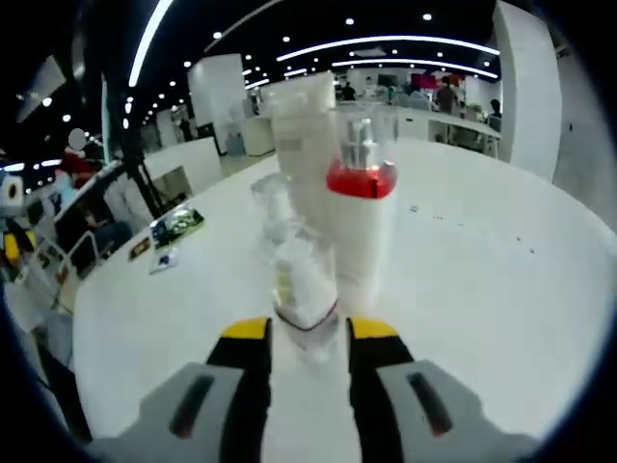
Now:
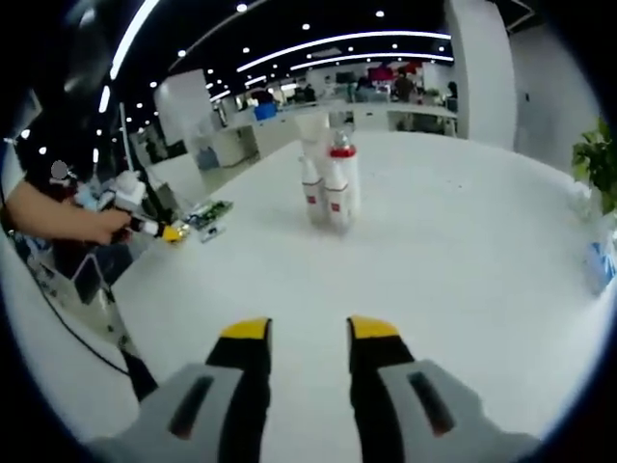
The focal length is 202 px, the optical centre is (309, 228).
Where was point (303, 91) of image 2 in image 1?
[342, 89]
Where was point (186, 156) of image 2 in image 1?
[209, 140]
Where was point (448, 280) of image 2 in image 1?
out of view
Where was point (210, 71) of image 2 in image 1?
[248, 57]
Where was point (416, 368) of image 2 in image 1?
on the gripper
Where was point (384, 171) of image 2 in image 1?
[429, 202]
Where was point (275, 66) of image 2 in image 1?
[316, 59]
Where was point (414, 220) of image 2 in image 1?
[466, 324]
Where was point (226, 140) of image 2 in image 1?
[256, 128]
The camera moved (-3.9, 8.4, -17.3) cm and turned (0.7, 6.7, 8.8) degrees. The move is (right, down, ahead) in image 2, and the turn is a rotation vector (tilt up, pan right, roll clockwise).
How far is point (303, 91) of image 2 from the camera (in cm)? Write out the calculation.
Match in image 1: (342, 89)
Lens distortion: too large to triangulate
Estimated depth ≈ 468.4 cm
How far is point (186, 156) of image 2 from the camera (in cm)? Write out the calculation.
Match in image 1: (209, 140)
Lens distortion: too large to triangulate
Estimated depth ≈ 169.1 cm
